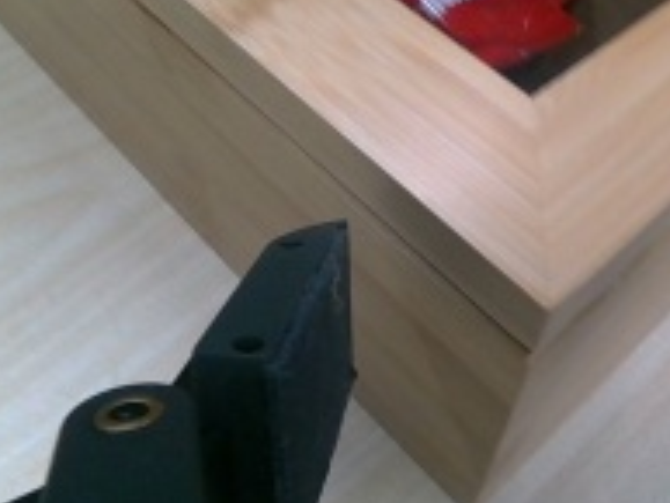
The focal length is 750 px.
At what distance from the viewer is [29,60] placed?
0.768ft

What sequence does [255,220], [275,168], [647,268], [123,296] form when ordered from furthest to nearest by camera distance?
[123,296], [255,220], [275,168], [647,268]

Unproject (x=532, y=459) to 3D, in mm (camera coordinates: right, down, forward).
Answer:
(43, 45, 159)

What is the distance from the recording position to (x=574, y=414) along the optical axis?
0.16 meters

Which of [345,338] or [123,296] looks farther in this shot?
[123,296]

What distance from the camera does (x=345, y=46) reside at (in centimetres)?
10.7

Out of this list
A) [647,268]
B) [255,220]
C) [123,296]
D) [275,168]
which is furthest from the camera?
[123,296]

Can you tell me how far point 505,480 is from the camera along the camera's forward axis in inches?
6.07

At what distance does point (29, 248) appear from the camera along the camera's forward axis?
0.20 m

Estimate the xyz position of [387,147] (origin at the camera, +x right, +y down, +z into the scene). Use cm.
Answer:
(0.7, -1.3, 9.7)

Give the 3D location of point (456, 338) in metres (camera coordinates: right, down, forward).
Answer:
(0.018, 0.012, 0.107)

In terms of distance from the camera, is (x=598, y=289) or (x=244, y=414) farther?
(x=598, y=289)

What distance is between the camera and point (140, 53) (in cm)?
14.8

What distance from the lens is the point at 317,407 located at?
83mm

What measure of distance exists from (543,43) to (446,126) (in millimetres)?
46

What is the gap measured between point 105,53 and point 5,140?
0.213 feet

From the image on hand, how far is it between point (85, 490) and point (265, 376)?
17 millimetres

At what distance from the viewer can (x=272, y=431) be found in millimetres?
72

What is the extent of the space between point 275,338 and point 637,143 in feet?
0.18

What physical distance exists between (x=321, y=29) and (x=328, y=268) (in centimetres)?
3.8

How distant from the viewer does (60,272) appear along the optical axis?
0.19 m

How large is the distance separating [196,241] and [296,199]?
75 mm

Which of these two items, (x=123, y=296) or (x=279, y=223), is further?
(x=123, y=296)
